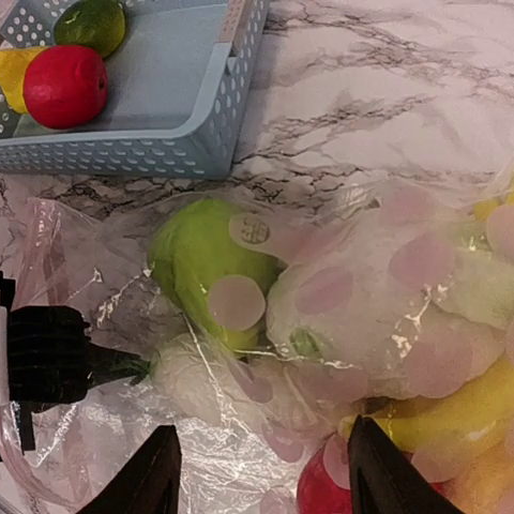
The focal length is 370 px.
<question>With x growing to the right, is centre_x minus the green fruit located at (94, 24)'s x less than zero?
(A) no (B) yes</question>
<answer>A</answer>
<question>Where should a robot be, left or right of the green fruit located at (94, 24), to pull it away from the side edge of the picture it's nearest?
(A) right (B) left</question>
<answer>A</answer>
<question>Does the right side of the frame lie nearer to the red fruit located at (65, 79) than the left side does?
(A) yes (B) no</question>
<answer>B</answer>
